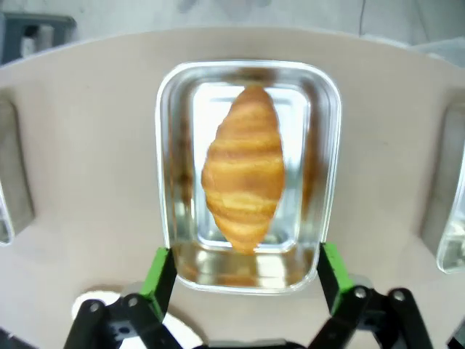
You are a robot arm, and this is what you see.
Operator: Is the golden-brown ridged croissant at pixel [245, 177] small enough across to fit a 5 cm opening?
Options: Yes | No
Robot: No
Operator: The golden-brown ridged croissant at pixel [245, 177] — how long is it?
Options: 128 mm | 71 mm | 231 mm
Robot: 128 mm
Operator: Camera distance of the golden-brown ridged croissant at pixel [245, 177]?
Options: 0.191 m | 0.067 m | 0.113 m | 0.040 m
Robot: 0.191 m
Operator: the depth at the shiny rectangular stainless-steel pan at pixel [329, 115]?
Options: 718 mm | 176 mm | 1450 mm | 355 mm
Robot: 176 mm
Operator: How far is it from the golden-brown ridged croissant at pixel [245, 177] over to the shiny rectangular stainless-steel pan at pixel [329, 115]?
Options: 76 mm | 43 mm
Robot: 76 mm
